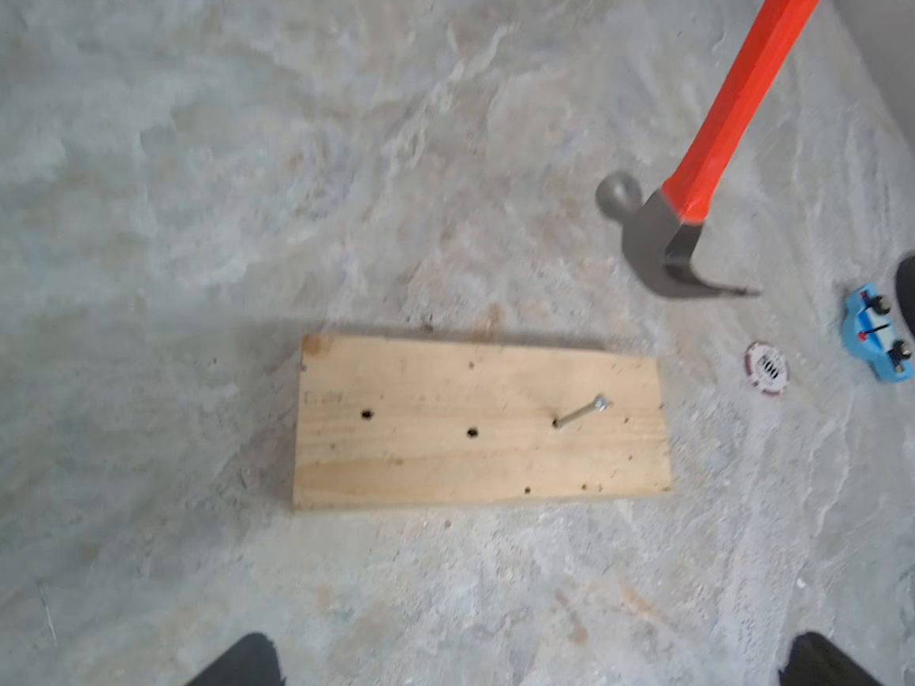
<question>Check whether the end effector's approach axis comes within 2 inches of the pale wooden board at 406,456. (Y/N)</question>
<answer>N</answer>
<question>Relative to the TCP, is the blue toy car at 868,338 off to the right? (Y/N)</question>
<answer>Y</answer>
<question>Operator check: the hammer at 663,226 left or right of TCP? Tell me briefly.</question>
<answer>Right, judging by the image.</answer>
<question>if the hand moves 5 inches straight ahead, does it still fall short of the blue toy car at 868,338
(Y/N)</question>
<answer>Y</answer>
<question>From the gripper's perspective, how far above or below its aim is the hammer at 663,226? Tell me briefly.</question>
<answer>Nudge it 1.1 inches up.</answer>
